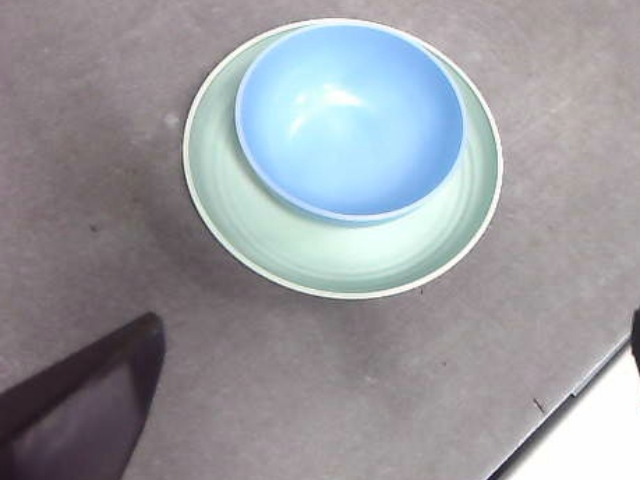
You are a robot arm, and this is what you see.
1. Depth reading at the blue bowl seen at (352, 115)? In centimetres, please. Leave out the unit.
43.1
2. Determine whether the blue bowl seen at (352, 115) is positioned to the right of the gripper in the frame. (Y/N)
N
3. How far is it from the fingertips to the green plate seen at (308, 254)? In centimetres, please. Leave out the unit.
26.0
